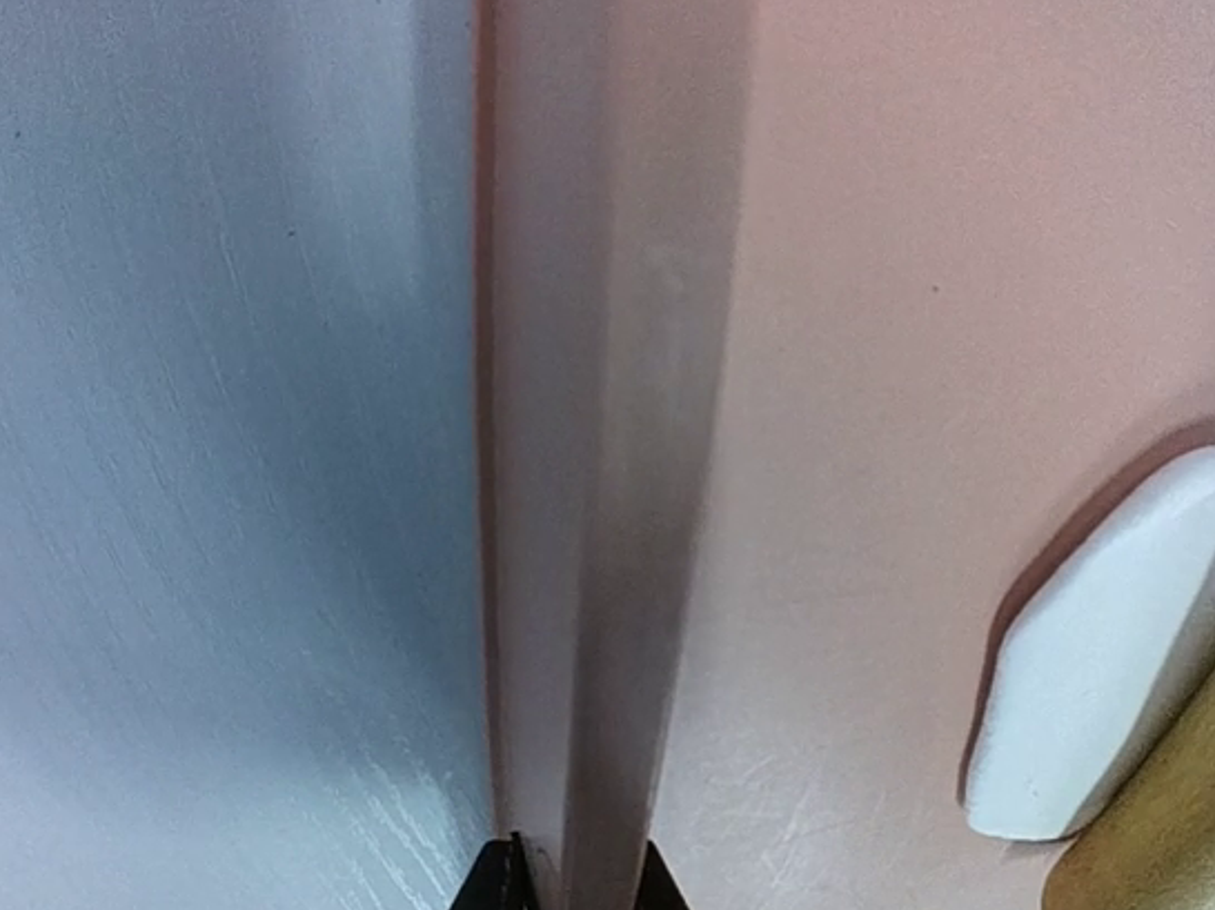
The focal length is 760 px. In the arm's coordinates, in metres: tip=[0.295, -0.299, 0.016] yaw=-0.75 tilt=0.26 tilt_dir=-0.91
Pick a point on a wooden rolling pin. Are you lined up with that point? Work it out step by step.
Wooden rolling pin: pixel (1118, 893)
Spot straight below the gripper: (579, 863)
Gap right in the picture: about 0.103 m
Gap up in the picture: about -0.035 m
Picture right, in the arm's axes = (cos(yaw), sin(yaw)) = (cos(-0.75), sin(-0.75)) = (0.732, -0.682)
Picture up, in the arm's axes = (-sin(yaw), cos(yaw)) = (0.682, 0.732)
Move = gap right * picture right + gap up * picture up = 0.103 * (0.732, -0.682) + (-0.035) * (0.682, 0.732) = (0.052, -0.096) m
Goal = tip + move = (0.295, -0.299) + (0.052, -0.096) = (0.347, -0.395) m
Distance to move = sqrt(0.052^2 + (-0.096)^2) = 0.109 m
Lined up (within 0.02 m)? 0.109 >= 0.02, so no
